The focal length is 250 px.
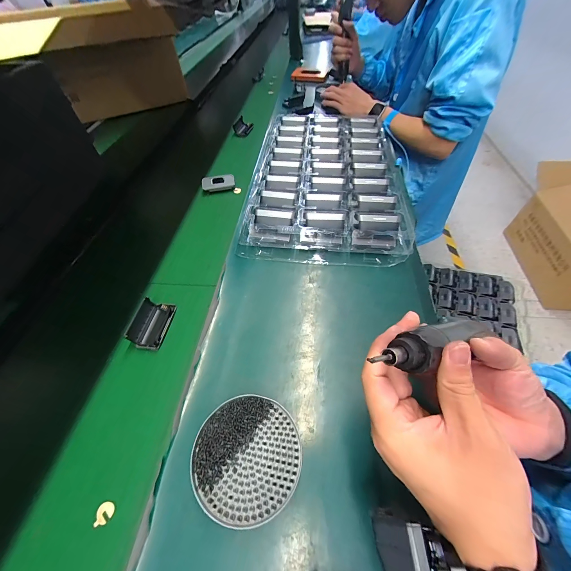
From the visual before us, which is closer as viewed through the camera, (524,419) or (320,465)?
(524,419)

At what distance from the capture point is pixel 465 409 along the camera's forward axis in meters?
0.163

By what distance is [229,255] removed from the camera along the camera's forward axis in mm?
457

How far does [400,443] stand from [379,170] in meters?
0.518

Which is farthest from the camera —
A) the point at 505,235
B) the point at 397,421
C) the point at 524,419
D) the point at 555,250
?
the point at 505,235

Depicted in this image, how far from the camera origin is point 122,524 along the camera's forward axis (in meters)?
0.263

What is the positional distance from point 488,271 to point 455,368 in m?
1.528

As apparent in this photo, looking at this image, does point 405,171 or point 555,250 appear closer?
point 405,171

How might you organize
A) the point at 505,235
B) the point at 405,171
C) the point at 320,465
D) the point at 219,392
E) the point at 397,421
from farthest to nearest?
the point at 505,235, the point at 405,171, the point at 219,392, the point at 320,465, the point at 397,421

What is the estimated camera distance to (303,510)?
0.833 feet

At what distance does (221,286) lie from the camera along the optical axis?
16.32 inches

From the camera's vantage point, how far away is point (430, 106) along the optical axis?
2.019 ft

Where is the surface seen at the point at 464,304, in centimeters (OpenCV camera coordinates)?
(57.2, 6.1, 81.5)

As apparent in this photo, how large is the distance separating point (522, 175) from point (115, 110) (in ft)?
6.754

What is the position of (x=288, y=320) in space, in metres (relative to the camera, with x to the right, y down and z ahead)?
(0.005, 0.054, 0.389)

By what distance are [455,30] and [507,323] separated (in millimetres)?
749

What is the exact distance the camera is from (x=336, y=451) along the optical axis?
285 millimetres

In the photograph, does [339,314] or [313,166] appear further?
[313,166]

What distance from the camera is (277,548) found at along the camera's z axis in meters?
0.239

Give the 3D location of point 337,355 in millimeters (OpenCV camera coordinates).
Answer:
(72, 96, 349)

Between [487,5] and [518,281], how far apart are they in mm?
1236

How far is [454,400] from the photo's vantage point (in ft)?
0.556

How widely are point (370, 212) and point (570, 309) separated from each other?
1.318 meters
